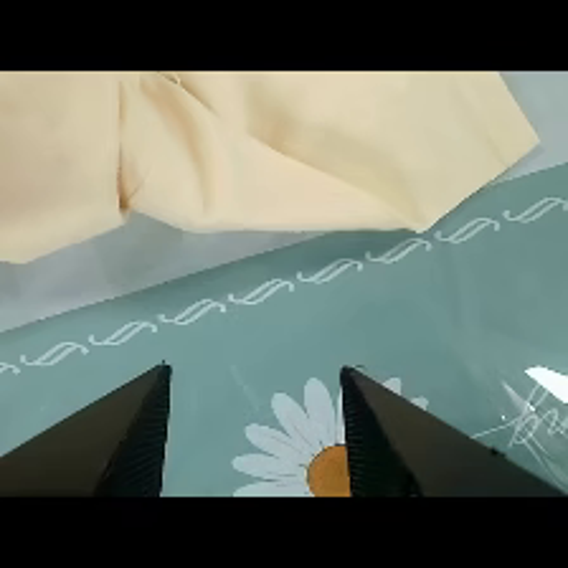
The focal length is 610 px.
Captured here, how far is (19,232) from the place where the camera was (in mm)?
275

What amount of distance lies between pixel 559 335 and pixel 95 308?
0.235m

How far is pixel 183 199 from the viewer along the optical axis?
27.8 centimetres

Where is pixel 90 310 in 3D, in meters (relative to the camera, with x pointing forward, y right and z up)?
(0.288, -0.083, -0.008)

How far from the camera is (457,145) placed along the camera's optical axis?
0.283 metres

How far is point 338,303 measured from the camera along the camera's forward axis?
0.982 ft

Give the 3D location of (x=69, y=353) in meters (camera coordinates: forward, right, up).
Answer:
(0.293, -0.094, -0.029)

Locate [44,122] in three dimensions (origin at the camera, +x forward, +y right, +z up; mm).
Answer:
(262, -95, 74)

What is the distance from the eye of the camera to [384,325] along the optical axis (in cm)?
30.5

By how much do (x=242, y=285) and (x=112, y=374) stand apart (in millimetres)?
77

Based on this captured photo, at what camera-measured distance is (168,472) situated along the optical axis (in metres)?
0.316

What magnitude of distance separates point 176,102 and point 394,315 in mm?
145

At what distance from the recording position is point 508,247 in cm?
29.9

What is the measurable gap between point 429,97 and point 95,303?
0.181m

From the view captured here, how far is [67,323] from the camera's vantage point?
28.9 centimetres

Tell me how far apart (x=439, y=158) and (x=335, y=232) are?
0.059 meters

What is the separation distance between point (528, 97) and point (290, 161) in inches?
4.46

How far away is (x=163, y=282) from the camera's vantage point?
0.288 m
